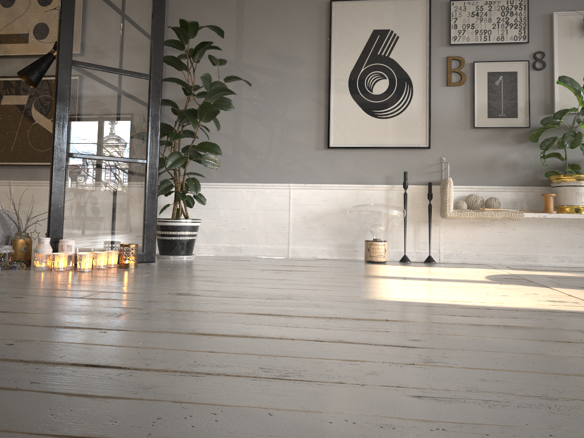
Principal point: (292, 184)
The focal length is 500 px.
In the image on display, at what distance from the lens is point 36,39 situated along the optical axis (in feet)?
14.9

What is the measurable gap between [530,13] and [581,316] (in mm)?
2996

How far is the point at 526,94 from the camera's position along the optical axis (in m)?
3.89

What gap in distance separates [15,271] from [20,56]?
104 inches

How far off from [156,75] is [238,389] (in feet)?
9.00

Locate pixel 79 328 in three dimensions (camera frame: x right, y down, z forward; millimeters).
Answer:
(-580, 394, 1377)

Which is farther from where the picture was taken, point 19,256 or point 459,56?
point 459,56

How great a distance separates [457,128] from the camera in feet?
13.0

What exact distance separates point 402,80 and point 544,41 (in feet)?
3.67

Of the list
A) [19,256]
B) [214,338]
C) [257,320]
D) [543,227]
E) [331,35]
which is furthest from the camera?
[331,35]

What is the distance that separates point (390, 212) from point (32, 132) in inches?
126

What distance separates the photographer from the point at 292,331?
4.60ft

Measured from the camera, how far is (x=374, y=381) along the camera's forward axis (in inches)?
38.5

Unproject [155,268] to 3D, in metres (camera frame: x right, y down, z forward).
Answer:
(-0.82, 0.50, 3.02)

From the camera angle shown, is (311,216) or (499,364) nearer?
(499,364)

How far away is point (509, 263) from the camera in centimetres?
382

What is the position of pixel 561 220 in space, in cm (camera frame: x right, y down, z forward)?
(203, 28, 381)

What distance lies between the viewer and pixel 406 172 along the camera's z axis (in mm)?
3864

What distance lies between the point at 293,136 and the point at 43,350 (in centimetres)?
316

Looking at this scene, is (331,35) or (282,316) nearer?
(282,316)

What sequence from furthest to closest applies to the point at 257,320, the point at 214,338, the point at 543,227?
the point at 543,227, the point at 257,320, the point at 214,338

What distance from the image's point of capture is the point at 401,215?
11.9 feet

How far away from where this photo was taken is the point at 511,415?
2.70 ft
